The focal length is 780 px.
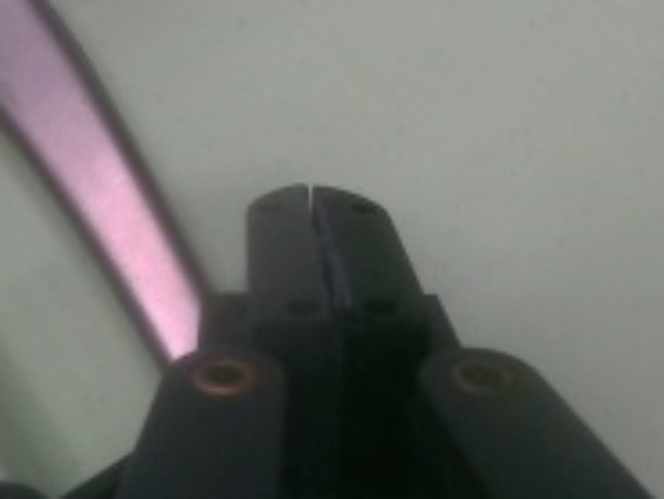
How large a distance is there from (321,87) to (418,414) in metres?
0.065

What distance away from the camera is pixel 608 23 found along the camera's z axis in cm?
13.3

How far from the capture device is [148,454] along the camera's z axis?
5.9 cm

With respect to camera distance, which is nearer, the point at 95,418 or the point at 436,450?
the point at 436,450

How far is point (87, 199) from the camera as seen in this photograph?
11.1 centimetres

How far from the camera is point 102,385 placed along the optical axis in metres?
0.108

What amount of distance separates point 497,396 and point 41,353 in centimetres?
6.7

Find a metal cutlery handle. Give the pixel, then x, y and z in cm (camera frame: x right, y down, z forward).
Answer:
(48,113), at (-4.3, -2.0, 11.2)

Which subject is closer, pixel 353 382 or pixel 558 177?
pixel 353 382

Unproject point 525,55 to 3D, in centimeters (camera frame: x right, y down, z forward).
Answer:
(3.1, -3.2, 13.0)

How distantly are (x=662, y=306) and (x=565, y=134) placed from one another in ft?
0.097

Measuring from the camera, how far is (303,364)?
0.245 feet

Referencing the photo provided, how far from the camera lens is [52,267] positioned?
11.0cm

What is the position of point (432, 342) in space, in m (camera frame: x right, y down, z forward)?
(0.009, 0.009, 0.078)

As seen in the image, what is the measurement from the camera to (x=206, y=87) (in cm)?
12.0

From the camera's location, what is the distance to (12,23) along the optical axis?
0.371 ft

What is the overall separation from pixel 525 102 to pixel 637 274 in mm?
31

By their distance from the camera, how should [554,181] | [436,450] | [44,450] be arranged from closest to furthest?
[436,450] < [44,450] < [554,181]
